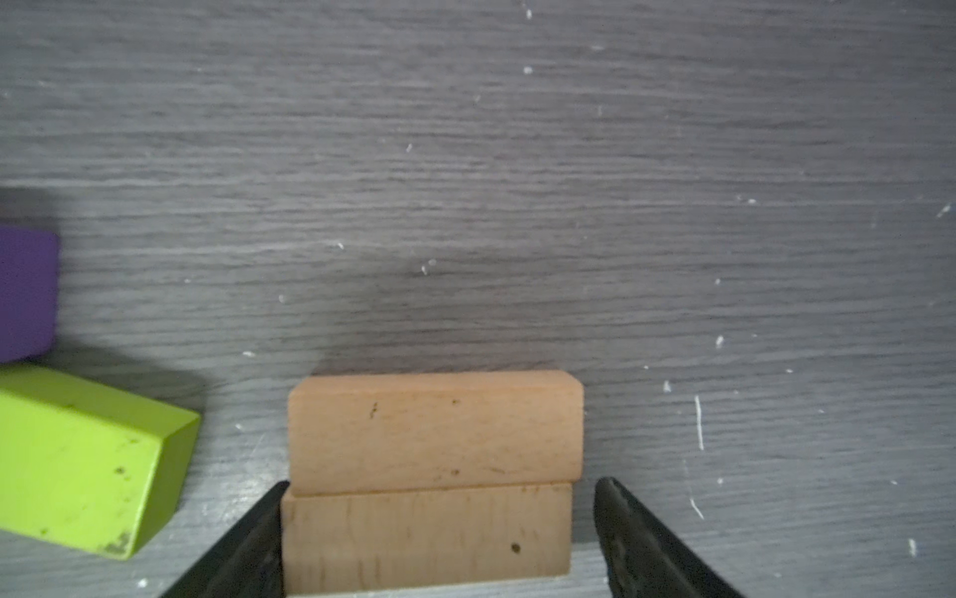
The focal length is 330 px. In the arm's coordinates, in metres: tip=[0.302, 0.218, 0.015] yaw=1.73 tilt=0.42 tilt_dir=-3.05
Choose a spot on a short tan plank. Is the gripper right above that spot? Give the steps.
Short tan plank: pixel (413, 538)
Going straight down, the gripper lands at: (455, 491)
Gap right in the image: about -0.011 m
Gap up in the image: about -0.005 m
Image right, in the arm's axes = (cos(yaw), sin(yaw)) = (cos(1.73), sin(1.73)) = (-0.159, 0.987)
Image up, in the arm's axes = (-sin(yaw), cos(yaw)) = (-0.987, -0.159)
Move = gap right * image right + gap up * image up = -0.011 * (-0.159, 0.987) + (-0.005) * (-0.987, -0.159) = (0.007, -0.010) m
New position = tip + move = (0.302, 0.218) + (0.007, -0.010) = (0.309, 0.208) m
Length of the move = sqrt(0.007^2 + (-0.010)^2) = 0.012 m
Lined up (within 0.02 m)? 0.012 < 0.02, so yes
